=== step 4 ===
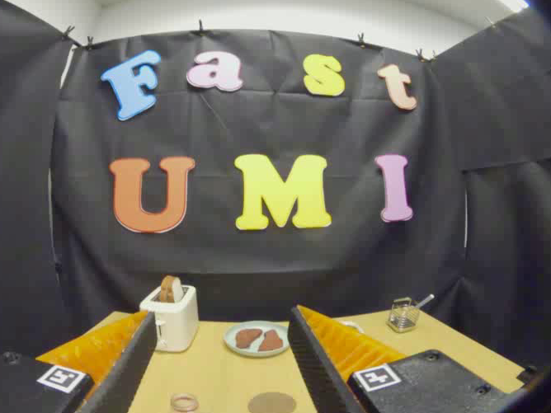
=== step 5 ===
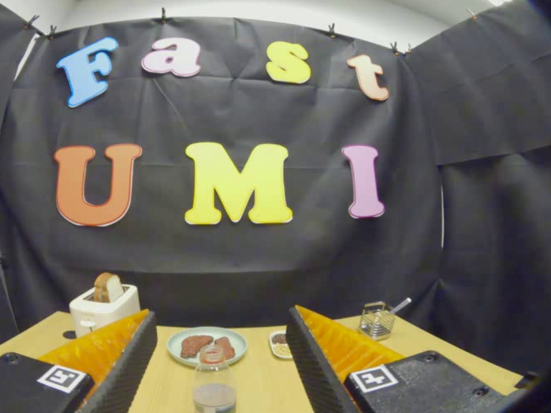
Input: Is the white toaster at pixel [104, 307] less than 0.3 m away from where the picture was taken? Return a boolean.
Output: false
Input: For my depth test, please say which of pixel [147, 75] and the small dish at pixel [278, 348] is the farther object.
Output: pixel [147, 75]
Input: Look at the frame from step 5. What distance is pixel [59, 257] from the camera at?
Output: 0.634 m
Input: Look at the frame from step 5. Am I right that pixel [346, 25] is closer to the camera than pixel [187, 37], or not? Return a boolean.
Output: false
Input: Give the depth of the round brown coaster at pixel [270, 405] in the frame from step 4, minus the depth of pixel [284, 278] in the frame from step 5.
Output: -0.434 m
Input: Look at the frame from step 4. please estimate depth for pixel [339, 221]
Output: 0.997 m
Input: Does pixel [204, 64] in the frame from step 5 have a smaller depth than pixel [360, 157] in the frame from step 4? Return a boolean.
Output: true
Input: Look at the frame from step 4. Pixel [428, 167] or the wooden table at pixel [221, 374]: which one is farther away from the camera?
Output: pixel [428, 167]
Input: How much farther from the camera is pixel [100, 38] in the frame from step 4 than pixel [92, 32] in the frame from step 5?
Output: 0.193 m
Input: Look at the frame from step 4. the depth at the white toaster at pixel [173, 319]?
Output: 0.575 m
